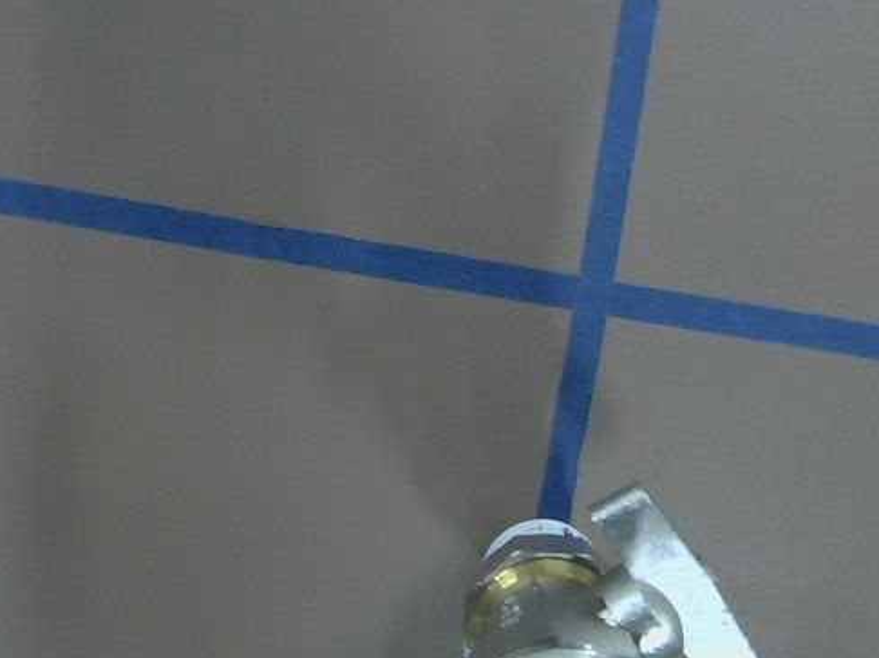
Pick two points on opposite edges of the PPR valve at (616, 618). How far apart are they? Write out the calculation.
Physical size ≈ 6.0 cm
Opposite edges: (463, 618), (735, 618)
Apparent size = 735 - 463 = 272 px
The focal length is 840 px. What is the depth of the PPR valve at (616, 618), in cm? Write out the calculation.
Distance from the camera = focal length · physical size / apparent size = 840 · 6.0 / 272 = 18.5 cm
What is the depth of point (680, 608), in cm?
18.2
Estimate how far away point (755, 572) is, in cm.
24.6
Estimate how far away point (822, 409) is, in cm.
24.0
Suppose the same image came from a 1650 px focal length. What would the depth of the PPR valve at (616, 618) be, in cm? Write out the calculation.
Distance from the camera = focal length · physical size / apparent size = 1650 · 6.0 / 272 = 36.4 cm
